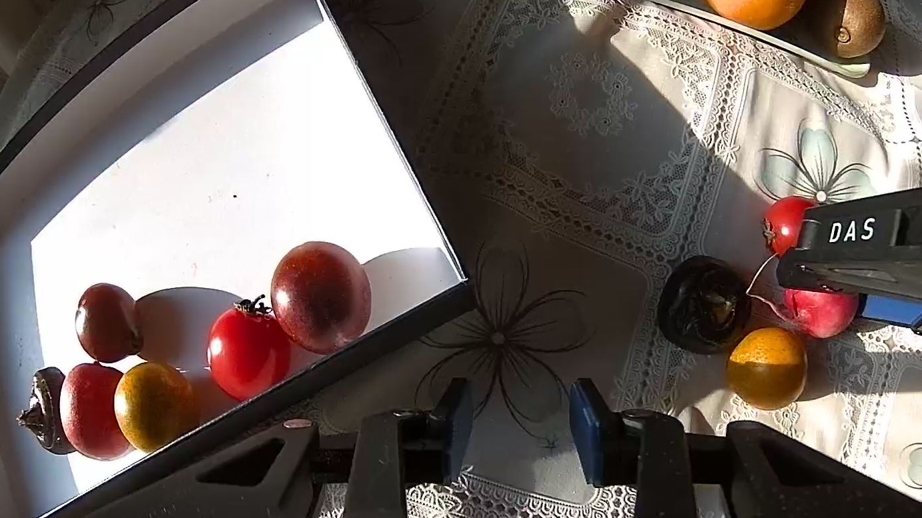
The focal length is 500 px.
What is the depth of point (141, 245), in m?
0.18
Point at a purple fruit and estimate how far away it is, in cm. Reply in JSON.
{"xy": [321, 295], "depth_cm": 15.2}
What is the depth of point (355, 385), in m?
0.17
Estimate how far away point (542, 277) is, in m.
0.21
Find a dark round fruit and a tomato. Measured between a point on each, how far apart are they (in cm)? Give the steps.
Dark round fruit: pixel (704, 303), depth ≈ 19.5 cm
Tomato: pixel (248, 350), depth ≈ 14.9 cm
Difference across the image ≈ 16.7 cm
Depth difference = 19.5 - 14.9 = 4.6 cm
Distance = sqrt(difference across the image^2 + depth difference^2) = sqrt(16.7^2 + 4.6^2) = 17.3 cm
